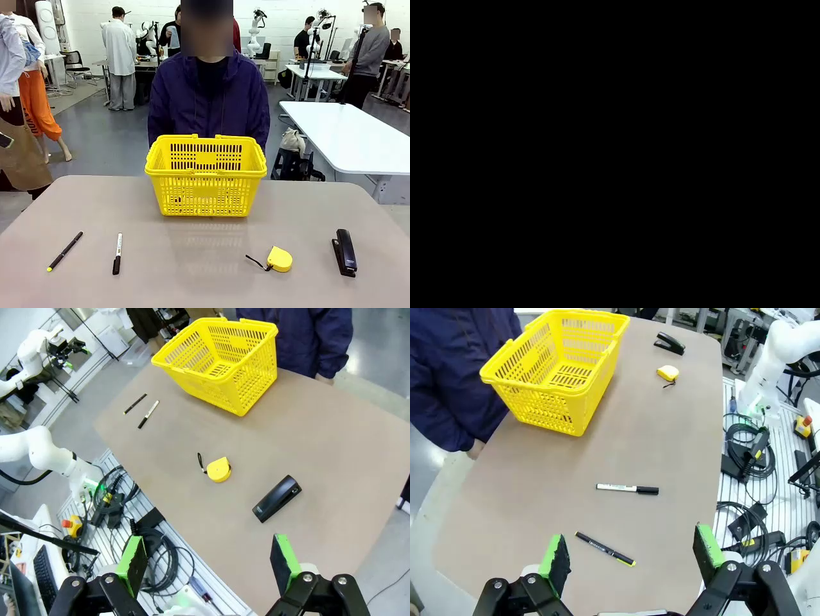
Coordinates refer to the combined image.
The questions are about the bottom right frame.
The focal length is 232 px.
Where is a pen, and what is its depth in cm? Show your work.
Location: (605, 549)
Edge pixels: (575, 533), (635, 564)
Size in the image = sqrt((635 - 575)^2 + (564 - 533)^2) = 68 px
Actual size ≈ 13.3 cm
Distance = focal length * actual size / size in the image = 232 * 13.3 / 68 = 45.4 cm
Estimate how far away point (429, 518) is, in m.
1.292
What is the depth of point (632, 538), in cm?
45.5
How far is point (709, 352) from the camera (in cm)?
81.1
